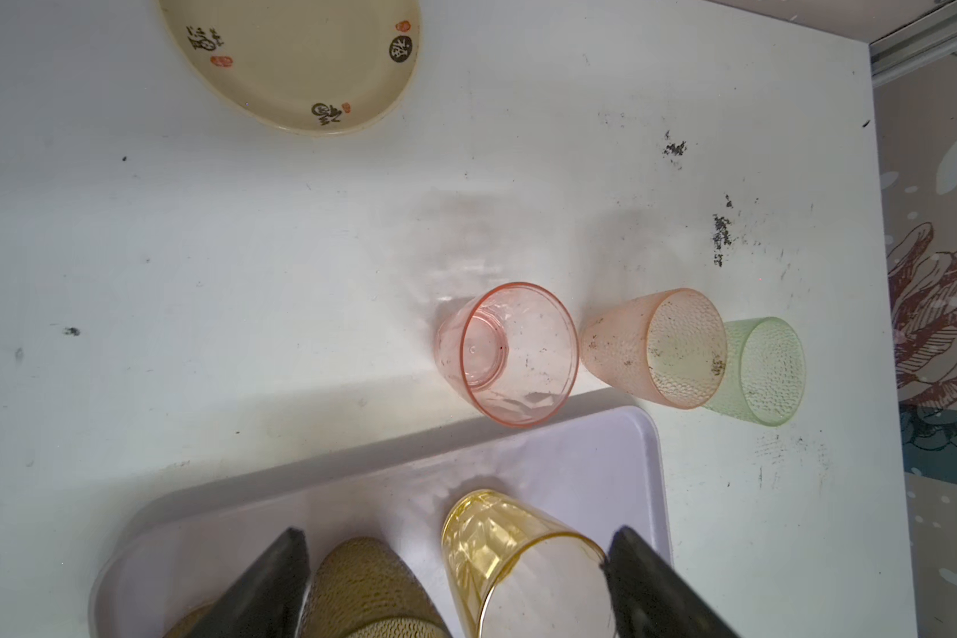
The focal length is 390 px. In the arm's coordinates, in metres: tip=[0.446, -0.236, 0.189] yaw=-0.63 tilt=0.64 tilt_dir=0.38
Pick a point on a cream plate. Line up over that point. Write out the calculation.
Cream plate: pixel (306, 56)
Spot straight below the gripper: (359, 423)
Gap right in the picture ≈ -0.036 m
Gap up in the picture ≈ 0.221 m
Picture right, in the arm's axes = (cos(yaw), sin(yaw)) = (cos(-0.63), sin(-0.63)) = (0.808, -0.589)
Picture up, in the arm's axes = (-sin(yaw), cos(yaw)) = (0.589, 0.808)
Move = gap right · picture right + gap up · picture up = -0.036 · (0.808, -0.589) + 0.221 · (0.589, 0.808) = (0.101, 0.200) m
New position = tip + move = (0.446, -0.236) + (0.101, 0.200) = (0.547, -0.036) m
Distance to move = √(0.101² + 0.200²) = 0.224 m
Lined up already (within 0.02 m)? 0.224 ≥ 0.02, so no
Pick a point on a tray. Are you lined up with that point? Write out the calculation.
Tray: pixel (582, 468)
Spot straight below the gripper: (359, 423)
Gap right in the picture ≈ 0.175 m
Gap up in the picture ≈ -0.045 m
Picture right, in the arm's axes = (cos(yaw), sin(yaw)) = (cos(-0.63), sin(-0.63)) = (0.808, -0.589)
Picture up, in the arm's axes = (-sin(yaw), cos(yaw)) = (0.589, 0.808)
Move = gap right · picture right + gap up · picture up = 0.175 · (0.808, -0.589) + (-0.045) · (0.589, 0.808) = (0.115, -0.139) m
New position = tip + move = (0.446, -0.236) + (0.115, -0.139) = (0.561, -0.375) m
Distance to move = √(0.115² + (-0.139)²) = 0.180 m
Lined up (within 0.02 m)? 0.180 ≥ 0.02, so no
